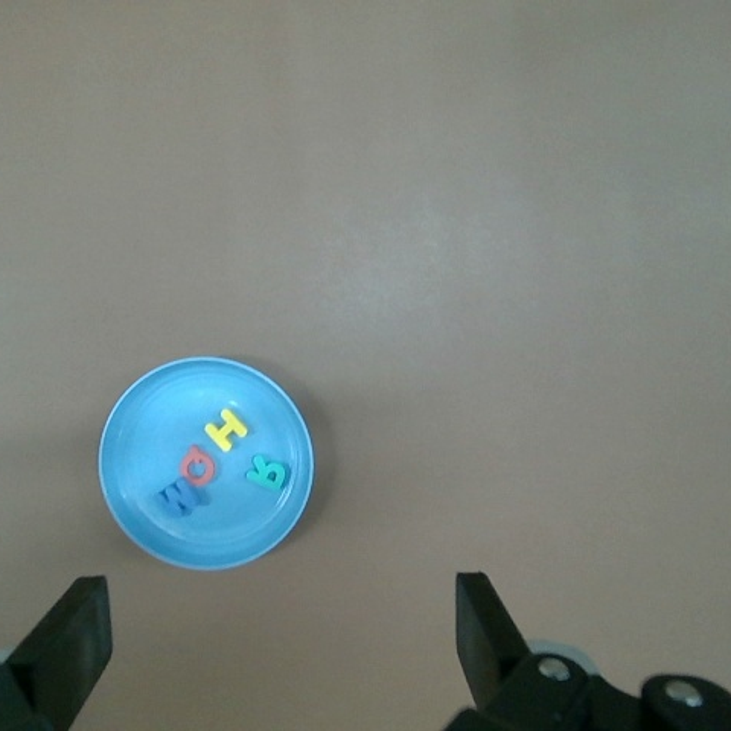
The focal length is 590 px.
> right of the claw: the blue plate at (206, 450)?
no
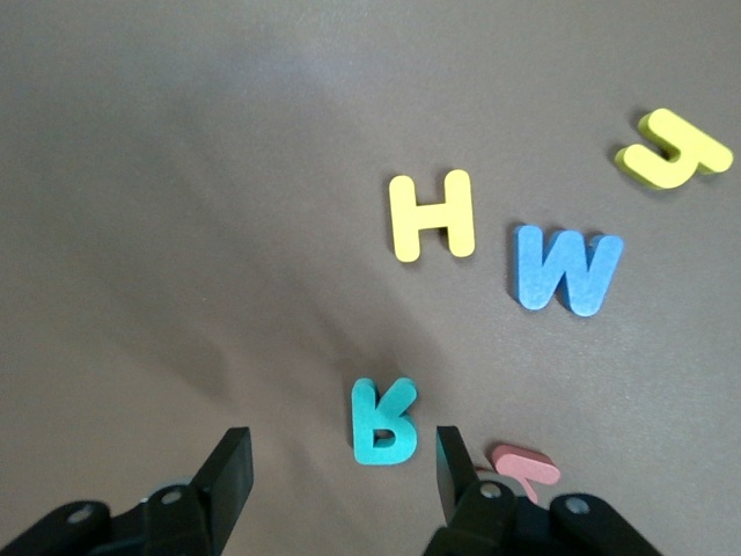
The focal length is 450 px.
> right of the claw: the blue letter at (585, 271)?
yes
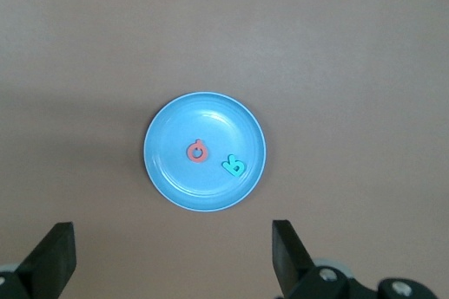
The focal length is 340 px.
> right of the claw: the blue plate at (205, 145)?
yes
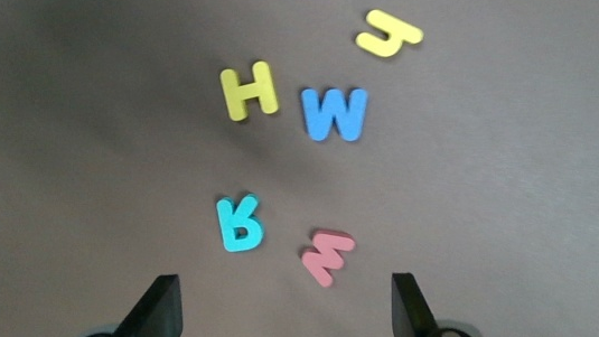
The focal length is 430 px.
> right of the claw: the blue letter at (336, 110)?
yes
